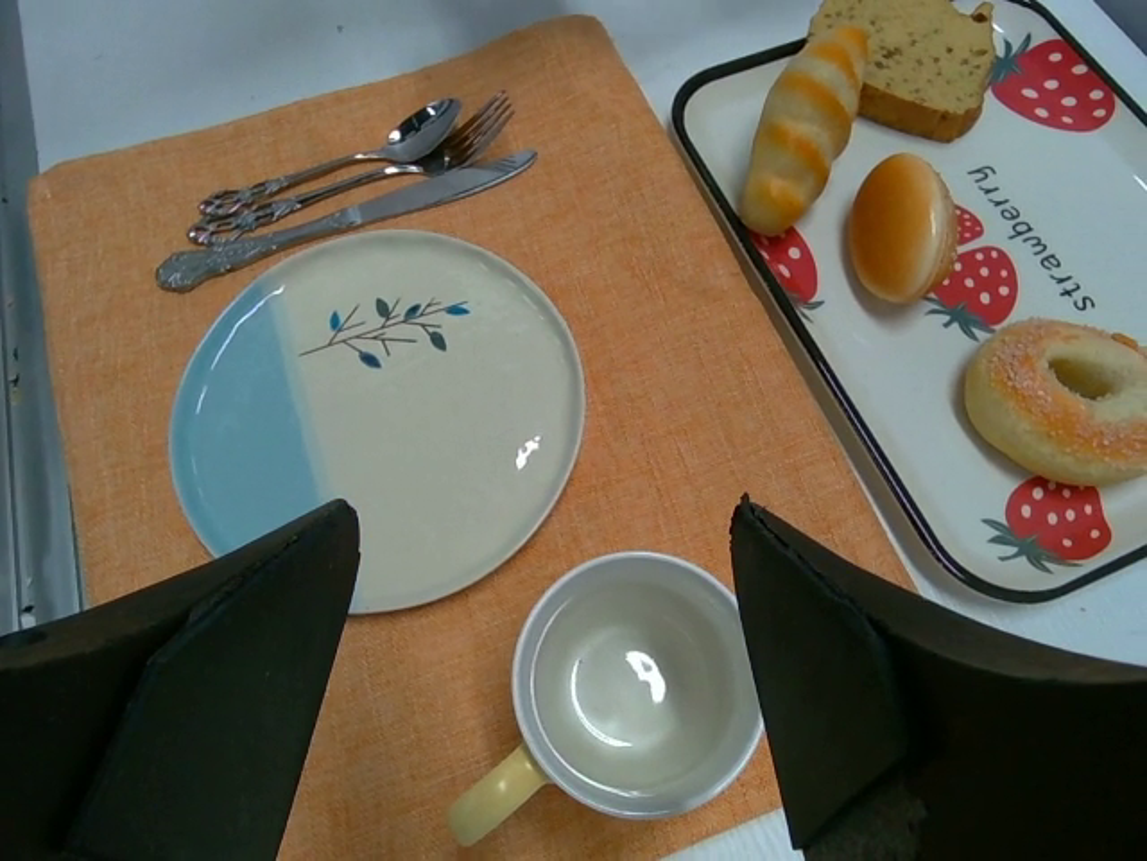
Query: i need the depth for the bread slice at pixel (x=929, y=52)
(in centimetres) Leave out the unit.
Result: 42.3
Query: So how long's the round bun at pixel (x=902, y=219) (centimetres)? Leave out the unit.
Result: 8.1
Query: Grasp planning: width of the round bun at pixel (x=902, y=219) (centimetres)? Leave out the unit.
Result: 5.7
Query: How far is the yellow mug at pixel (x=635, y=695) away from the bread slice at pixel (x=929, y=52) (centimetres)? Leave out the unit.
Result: 41.3
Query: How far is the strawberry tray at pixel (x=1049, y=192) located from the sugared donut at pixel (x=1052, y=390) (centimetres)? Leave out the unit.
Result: 16.3
